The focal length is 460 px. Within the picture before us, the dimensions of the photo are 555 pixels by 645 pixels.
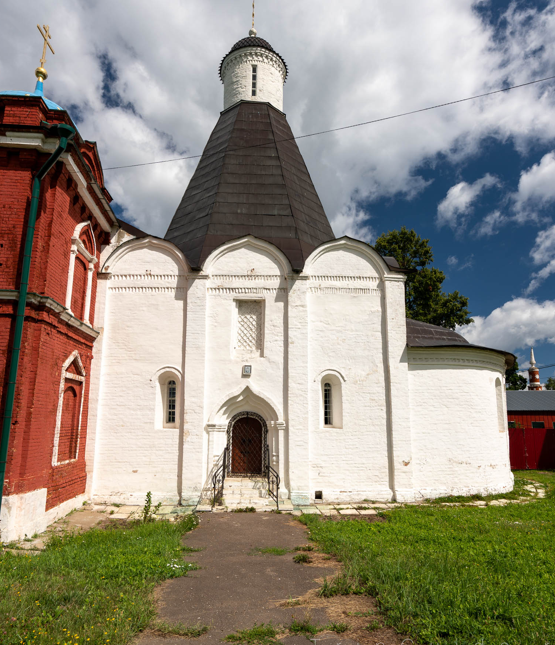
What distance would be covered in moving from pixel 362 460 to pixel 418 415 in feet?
5.60

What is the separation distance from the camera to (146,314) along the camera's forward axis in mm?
11005

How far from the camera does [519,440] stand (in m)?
19.3

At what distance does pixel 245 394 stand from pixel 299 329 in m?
1.95

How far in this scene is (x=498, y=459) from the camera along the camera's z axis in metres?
11.7

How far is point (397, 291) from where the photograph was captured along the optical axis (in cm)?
1132

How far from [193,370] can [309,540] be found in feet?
15.2

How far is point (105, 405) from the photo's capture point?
419 inches

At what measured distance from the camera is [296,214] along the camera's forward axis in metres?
12.5

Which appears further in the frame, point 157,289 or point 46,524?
point 157,289

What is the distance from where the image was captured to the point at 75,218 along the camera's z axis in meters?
9.50

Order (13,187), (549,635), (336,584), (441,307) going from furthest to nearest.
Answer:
(441,307)
(13,187)
(336,584)
(549,635)

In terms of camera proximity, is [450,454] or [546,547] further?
[450,454]

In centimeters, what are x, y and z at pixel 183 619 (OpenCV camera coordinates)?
(-91, 289, 460)

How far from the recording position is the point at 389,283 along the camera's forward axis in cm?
1133

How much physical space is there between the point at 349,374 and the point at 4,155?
8262mm

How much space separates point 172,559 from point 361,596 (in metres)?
2.60

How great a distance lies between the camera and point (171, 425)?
1069 centimetres

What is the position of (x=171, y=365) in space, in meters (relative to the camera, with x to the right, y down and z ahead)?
(-2.46, 0.98, 10.77)

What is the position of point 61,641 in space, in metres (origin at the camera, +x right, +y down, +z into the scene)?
(-1.76, 2.60, 3.86)

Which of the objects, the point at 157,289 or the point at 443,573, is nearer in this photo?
the point at 443,573

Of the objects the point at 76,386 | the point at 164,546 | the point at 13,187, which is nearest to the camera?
the point at 164,546

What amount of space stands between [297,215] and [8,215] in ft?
23.2
